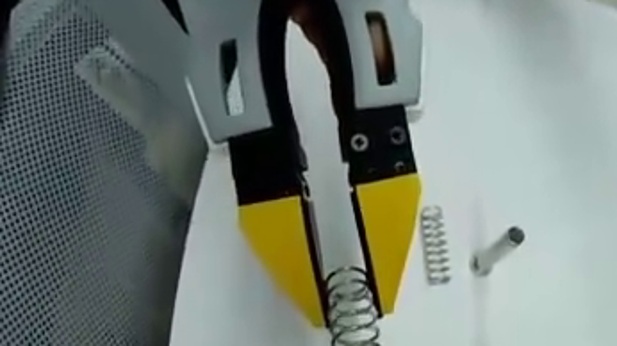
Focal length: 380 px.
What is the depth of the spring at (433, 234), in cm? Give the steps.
True span ≈ 5.6 cm
Endpoints: (430, 205), (439, 283)
Apparent span = √((439 − 430)² + (283 − 205)²) = 79 px
Distance from the camera = focal length × true span ÷ apparent span = 380 × 5.6 ÷ 79 = 26.9 cm
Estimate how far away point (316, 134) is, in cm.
29.0
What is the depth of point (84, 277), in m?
0.202
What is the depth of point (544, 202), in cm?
27.7
